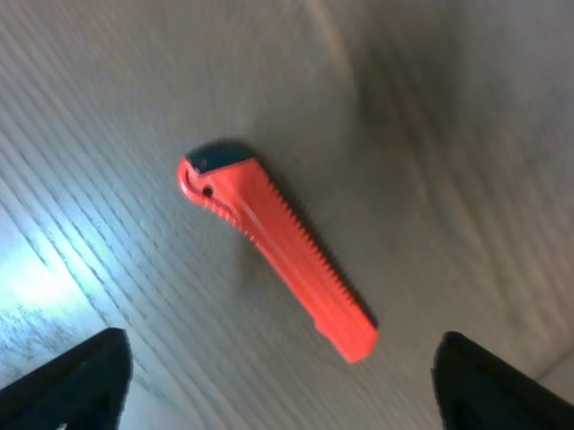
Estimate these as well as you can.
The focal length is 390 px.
Operator: Of point 187,265 and point 512,229, which lies nearer to the camera? Return JSON.
Robot: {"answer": "point 187,265"}
Operator: Of point 52,308 and point 380,389, which lies nearer to the camera? Return JSON.
Robot: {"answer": "point 52,308"}
Operator: What's the distance from my viewpoint to point 331,34 (cm)? Return JSON.
Robot: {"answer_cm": 20.5}
Operator: Checking: how far is point 197,358 from my camera right now (cm)? Return JSON.
Robot: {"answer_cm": 20.7}
